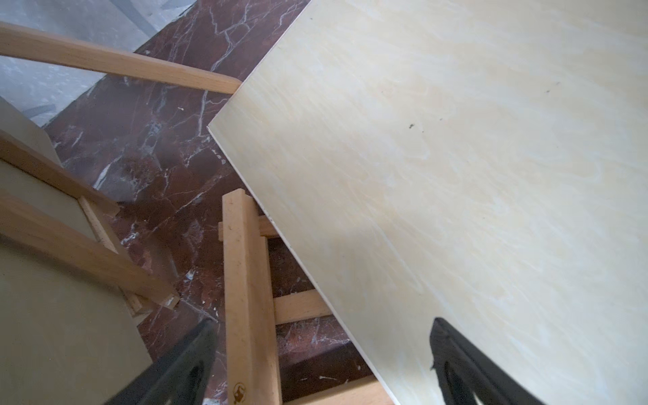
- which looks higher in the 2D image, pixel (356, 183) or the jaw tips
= pixel (356, 183)
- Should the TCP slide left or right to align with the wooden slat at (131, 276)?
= left
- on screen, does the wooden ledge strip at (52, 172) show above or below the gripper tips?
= above
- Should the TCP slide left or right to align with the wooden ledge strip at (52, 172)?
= left
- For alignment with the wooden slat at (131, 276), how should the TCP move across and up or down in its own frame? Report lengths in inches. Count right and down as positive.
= -6.6, 2.2
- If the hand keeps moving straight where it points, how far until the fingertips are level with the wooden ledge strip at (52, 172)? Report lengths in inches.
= 5.7
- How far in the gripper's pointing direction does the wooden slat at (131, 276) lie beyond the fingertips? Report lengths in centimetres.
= 8.7
